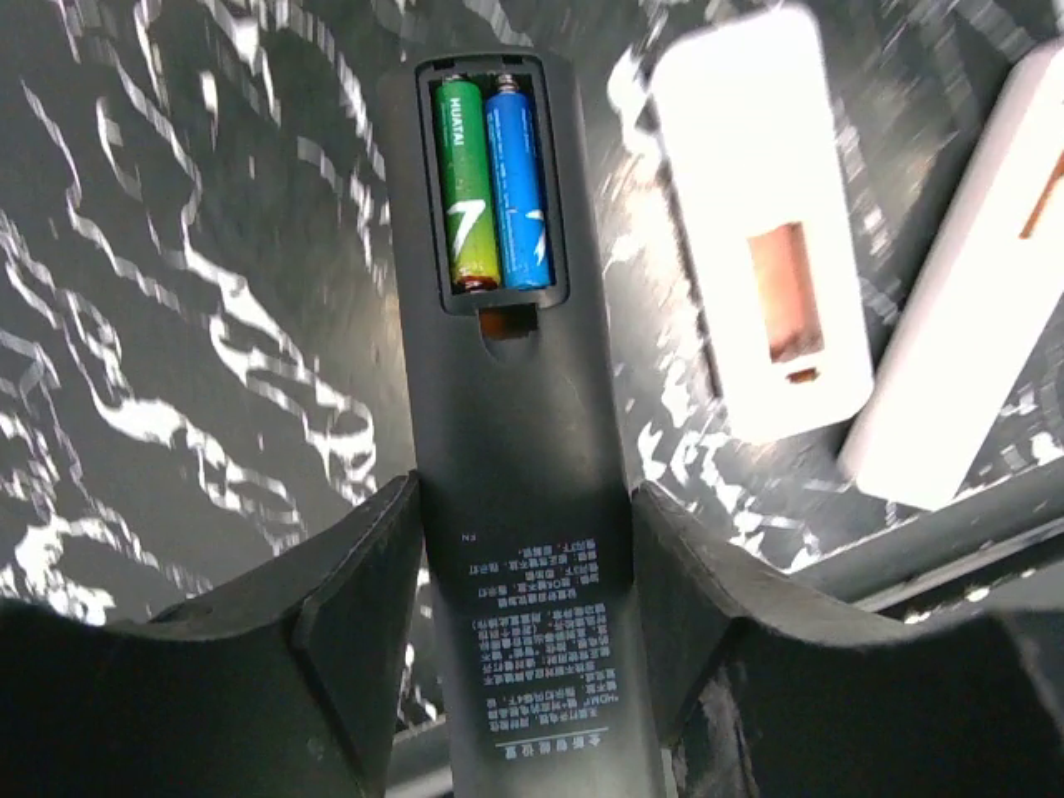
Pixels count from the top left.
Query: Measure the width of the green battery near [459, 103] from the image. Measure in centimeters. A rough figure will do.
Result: 1 cm
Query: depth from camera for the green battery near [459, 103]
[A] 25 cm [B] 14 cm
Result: B
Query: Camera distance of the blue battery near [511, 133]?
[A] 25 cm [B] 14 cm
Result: B
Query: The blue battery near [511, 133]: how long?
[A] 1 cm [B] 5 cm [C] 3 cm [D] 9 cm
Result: B
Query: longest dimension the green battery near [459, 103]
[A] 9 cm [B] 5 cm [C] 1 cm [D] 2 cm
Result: B
